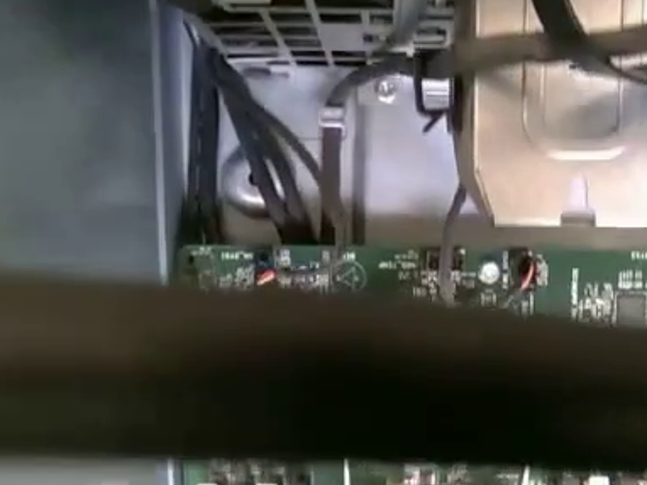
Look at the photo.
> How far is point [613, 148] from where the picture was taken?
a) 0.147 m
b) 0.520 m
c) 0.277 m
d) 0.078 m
a
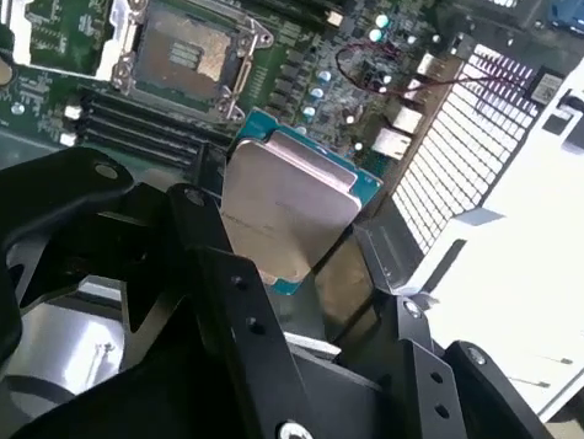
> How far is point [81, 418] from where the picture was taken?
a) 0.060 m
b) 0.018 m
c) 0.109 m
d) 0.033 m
a
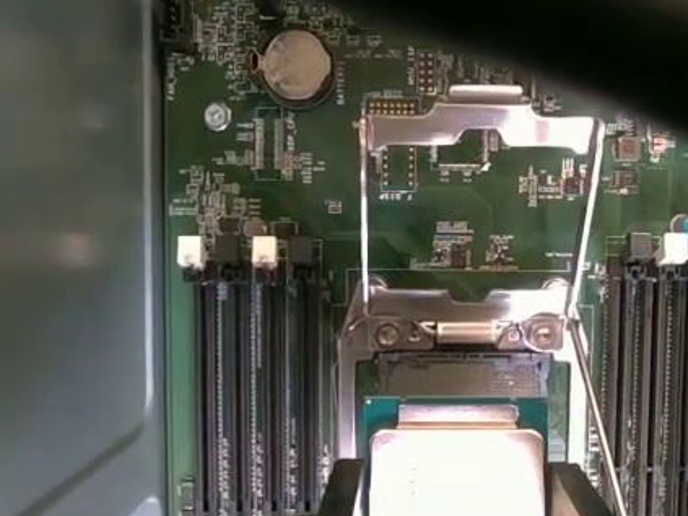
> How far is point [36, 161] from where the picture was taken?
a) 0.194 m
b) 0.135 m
b
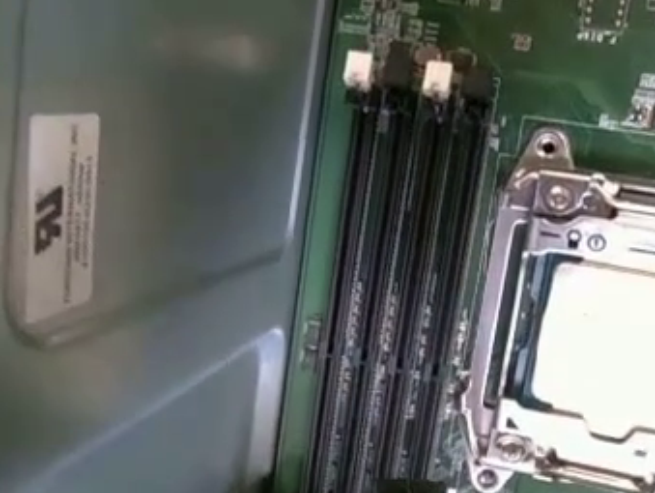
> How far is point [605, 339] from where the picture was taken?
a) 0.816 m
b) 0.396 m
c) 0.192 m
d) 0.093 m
c
